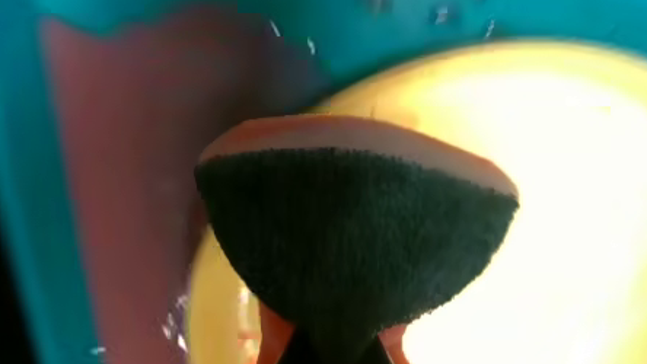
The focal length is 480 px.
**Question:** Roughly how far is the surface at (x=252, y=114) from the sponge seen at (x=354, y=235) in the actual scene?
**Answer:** 74 mm.

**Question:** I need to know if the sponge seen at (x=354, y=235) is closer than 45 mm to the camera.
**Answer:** No.

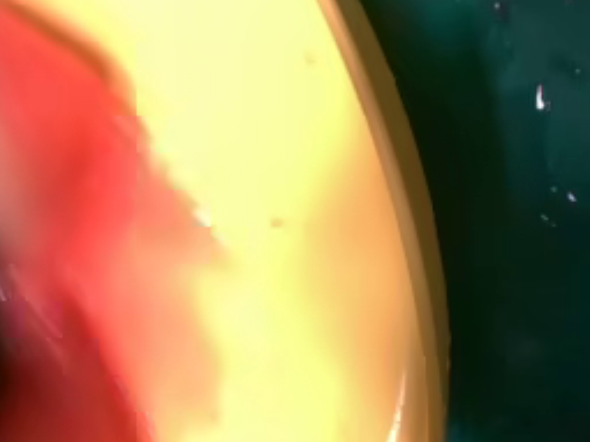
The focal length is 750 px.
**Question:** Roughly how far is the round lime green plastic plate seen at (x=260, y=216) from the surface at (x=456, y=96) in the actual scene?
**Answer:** 34 mm.

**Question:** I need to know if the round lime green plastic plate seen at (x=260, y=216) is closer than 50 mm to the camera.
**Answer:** No.

